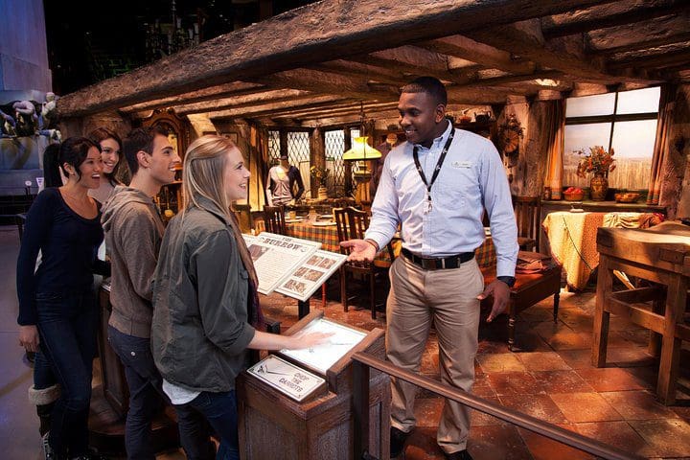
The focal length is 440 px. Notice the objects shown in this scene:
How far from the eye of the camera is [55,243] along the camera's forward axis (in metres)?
2.09

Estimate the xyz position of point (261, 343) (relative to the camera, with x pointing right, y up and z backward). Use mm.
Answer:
(-282, -382, -1474)

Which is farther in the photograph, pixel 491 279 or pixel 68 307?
pixel 491 279

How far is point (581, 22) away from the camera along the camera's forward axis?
2.79m

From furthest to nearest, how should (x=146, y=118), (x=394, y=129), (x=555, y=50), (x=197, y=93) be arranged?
(x=394, y=129)
(x=146, y=118)
(x=197, y=93)
(x=555, y=50)

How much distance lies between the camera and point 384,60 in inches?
135

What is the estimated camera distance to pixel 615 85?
5887 millimetres

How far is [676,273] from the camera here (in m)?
2.84

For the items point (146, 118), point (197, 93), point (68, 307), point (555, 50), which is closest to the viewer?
point (68, 307)

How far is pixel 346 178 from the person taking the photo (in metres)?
10.6

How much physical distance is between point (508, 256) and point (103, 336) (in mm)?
2389

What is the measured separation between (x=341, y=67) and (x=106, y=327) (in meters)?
2.66

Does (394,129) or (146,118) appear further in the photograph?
(394,129)

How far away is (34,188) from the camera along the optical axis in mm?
12938

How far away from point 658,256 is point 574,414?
119 centimetres

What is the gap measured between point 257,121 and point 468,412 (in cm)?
849

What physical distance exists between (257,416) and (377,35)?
1.85 metres

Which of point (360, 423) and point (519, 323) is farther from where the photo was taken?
point (519, 323)

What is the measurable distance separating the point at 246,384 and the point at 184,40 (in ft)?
27.7

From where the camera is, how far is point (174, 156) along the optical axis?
2.04 metres

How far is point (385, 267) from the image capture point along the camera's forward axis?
4.71 metres

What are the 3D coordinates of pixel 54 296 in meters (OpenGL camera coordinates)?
(-1.38, -0.32, -2.08)

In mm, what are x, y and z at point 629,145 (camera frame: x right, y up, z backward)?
(4151, 1239, -6402)
